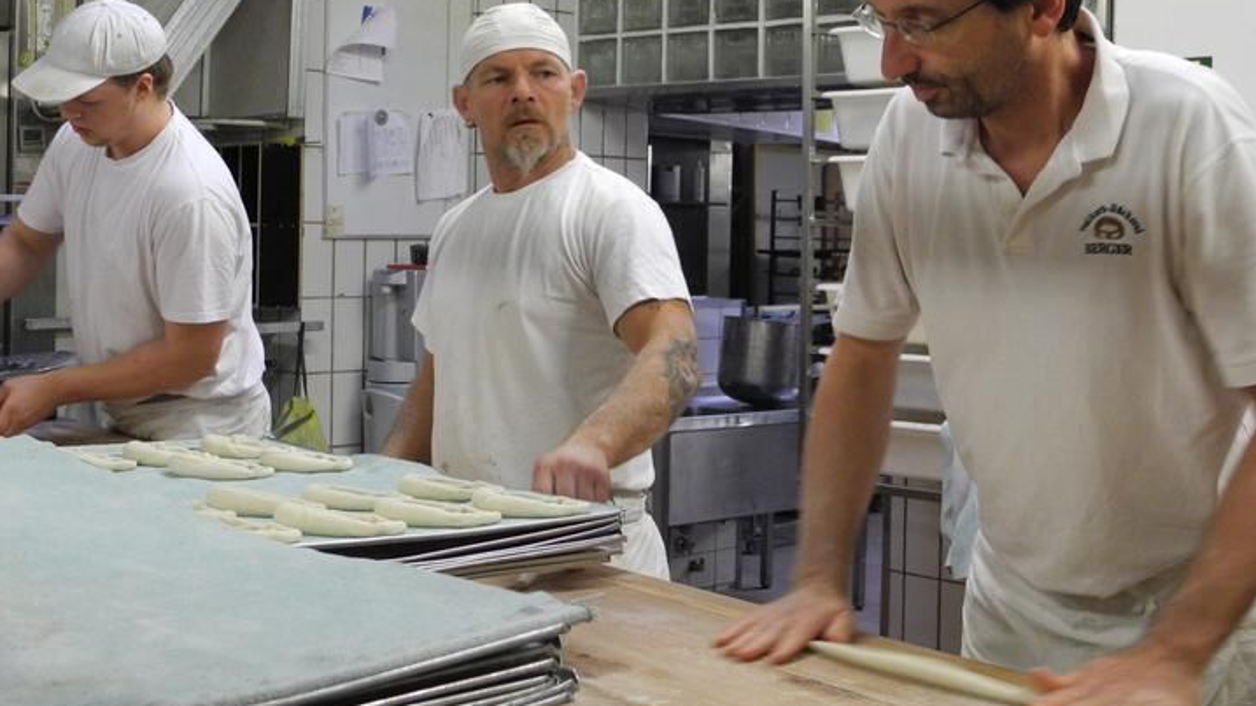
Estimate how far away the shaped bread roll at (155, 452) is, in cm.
285.0
